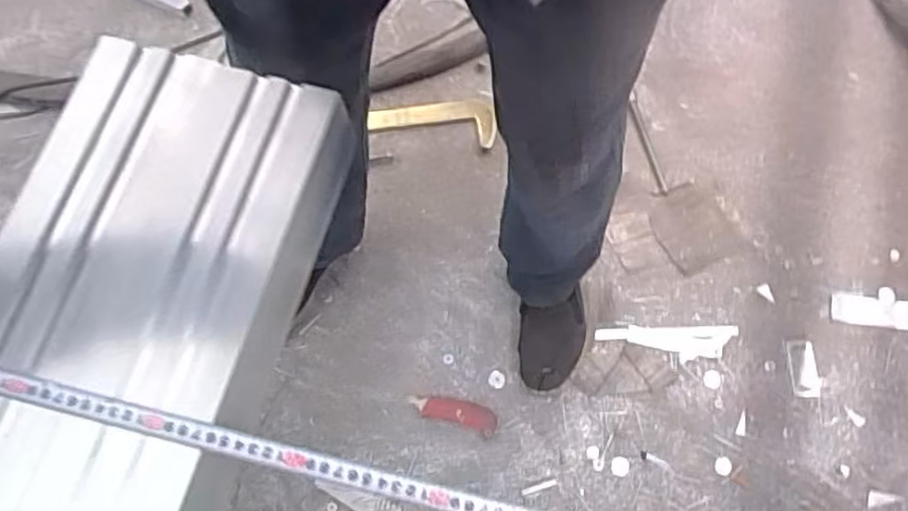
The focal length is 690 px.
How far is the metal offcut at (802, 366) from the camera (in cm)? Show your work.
Edges: (797, 340), (810, 399)
Actual span ≈ 9.9 cm
Apparent span = √((810 − 797)² + (399 − 340)²) = 60 px
Depth = focal length × actual span / apparent span = 690 × 9.9 / 60 = 113.8 cm
